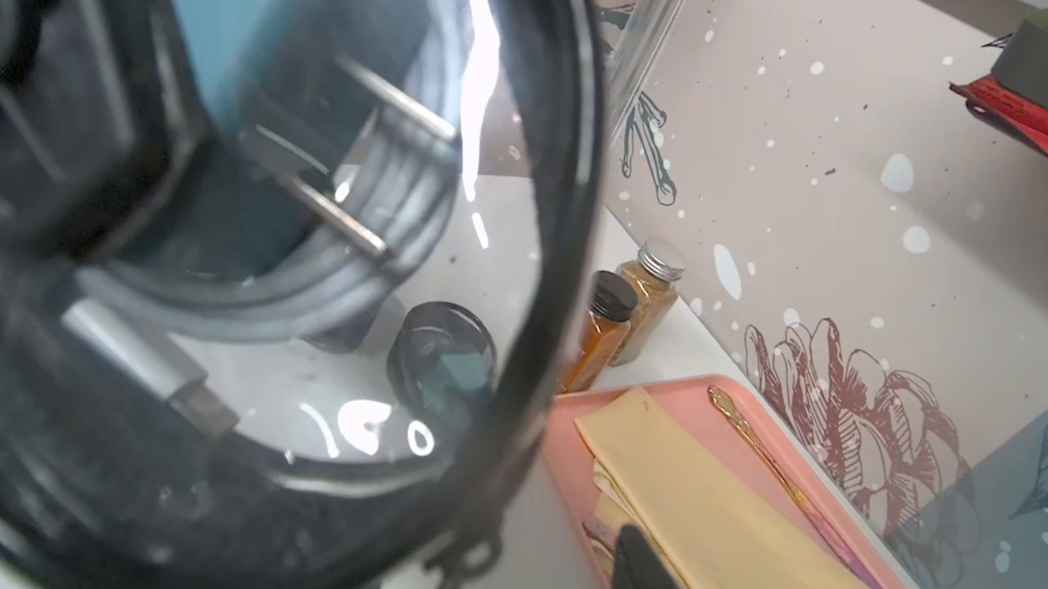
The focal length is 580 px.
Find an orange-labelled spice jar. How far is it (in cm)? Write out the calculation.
Pixel: (613, 292)
Edge pixels: (581, 390), (620, 277)
Size in pixels = sqrt((620 - 581)^2 + (390 - 277)^2) = 120 px
Physical size: about 10.0 cm
Depth = focal length * physical size / size in pixels = 580 * 10.0 / 120 = 48.3 cm
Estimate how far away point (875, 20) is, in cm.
56.9
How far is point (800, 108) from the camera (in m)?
0.631
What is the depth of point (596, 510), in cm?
42.1
